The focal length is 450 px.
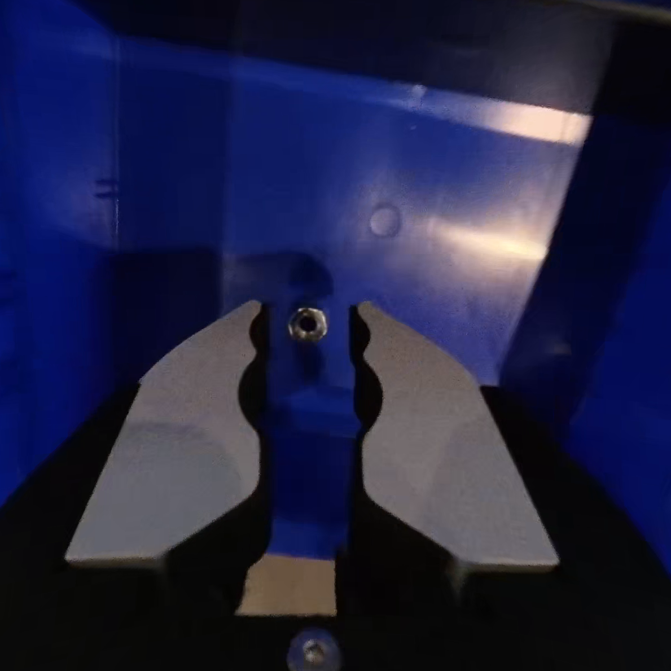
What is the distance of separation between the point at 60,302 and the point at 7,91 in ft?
0.188

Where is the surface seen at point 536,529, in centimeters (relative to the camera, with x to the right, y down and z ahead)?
(2.9, 2.9, 6.9)

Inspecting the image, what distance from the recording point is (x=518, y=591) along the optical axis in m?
0.061

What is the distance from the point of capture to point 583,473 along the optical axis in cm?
7.9

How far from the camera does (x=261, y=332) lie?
12.1 centimetres

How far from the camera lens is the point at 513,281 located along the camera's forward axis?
0.554ft

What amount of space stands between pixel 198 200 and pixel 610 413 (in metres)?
0.164

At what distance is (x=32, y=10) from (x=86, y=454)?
0.338ft

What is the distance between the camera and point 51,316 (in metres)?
0.129

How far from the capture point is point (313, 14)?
0.350 ft

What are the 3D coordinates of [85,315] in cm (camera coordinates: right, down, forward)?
(-8.4, -0.7, 14.6)

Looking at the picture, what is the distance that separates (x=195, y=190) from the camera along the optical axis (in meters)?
0.151

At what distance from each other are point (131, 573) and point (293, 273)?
0.385ft

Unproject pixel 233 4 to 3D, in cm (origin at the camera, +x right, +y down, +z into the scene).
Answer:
(-2.5, -7.8, 10.7)

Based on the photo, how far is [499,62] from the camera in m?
0.121

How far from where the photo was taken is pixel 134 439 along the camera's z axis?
0.259 ft
